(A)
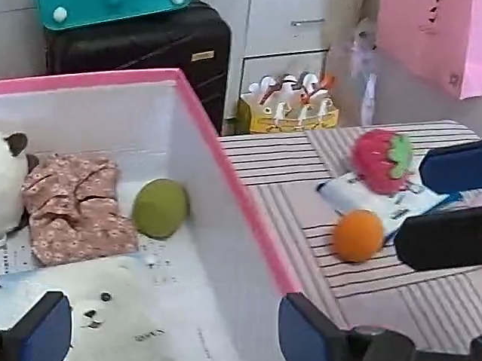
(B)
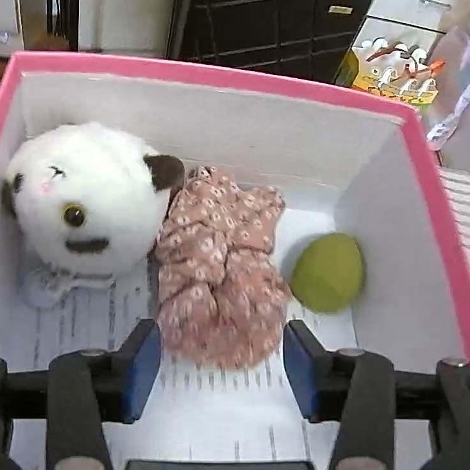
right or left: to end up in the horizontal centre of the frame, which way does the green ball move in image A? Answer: right
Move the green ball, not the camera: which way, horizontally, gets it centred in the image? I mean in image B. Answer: left
